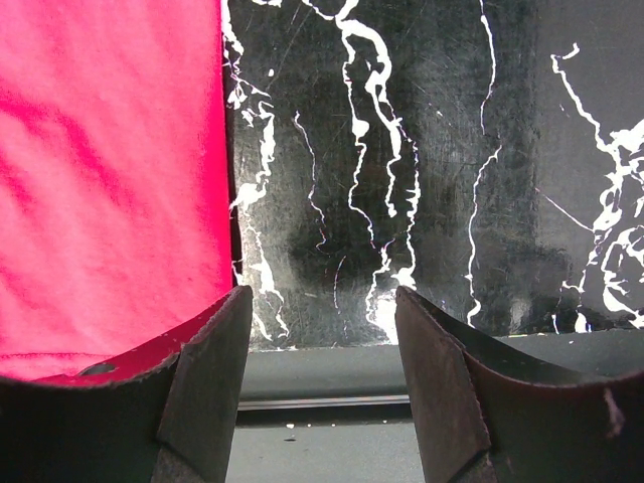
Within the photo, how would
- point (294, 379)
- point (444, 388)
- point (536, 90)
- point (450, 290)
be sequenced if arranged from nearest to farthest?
point (444, 388), point (536, 90), point (450, 290), point (294, 379)

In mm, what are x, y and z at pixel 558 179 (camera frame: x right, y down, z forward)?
(98, -28, 165)

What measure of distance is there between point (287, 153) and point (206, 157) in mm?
35

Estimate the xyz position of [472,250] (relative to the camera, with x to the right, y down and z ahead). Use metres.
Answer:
(0.065, 0.002, 0.175)

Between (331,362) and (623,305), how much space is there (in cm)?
13.7

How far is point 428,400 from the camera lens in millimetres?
105

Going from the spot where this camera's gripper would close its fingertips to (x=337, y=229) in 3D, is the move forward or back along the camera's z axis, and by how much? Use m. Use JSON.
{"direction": "forward", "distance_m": 0.029}

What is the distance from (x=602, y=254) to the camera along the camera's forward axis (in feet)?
0.562

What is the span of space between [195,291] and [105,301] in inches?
1.73

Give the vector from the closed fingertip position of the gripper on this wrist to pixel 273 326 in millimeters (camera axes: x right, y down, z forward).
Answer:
(-24, 20, 44)

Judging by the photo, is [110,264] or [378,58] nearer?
[378,58]

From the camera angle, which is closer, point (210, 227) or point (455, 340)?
point (455, 340)

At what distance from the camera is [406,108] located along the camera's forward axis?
0.162 meters

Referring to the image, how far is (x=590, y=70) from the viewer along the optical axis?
0.502 feet

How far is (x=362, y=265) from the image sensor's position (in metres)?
0.181

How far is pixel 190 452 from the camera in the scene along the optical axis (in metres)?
0.084

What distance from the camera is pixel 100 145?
0.170 metres

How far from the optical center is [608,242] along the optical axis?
17.0 cm

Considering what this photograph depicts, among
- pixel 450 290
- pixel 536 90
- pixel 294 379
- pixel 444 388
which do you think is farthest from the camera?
pixel 294 379

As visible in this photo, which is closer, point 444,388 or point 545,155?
point 444,388

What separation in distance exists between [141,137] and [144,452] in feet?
0.474

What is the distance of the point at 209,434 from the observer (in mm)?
97

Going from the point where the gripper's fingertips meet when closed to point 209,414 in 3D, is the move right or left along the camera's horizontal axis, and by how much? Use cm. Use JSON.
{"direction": "left", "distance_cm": 2.7}

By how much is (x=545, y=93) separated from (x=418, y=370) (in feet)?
0.402

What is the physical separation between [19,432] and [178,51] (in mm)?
158

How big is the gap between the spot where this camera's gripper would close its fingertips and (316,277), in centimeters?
3.6

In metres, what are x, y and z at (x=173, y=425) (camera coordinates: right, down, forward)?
(-0.029, 0.035, 0.075)
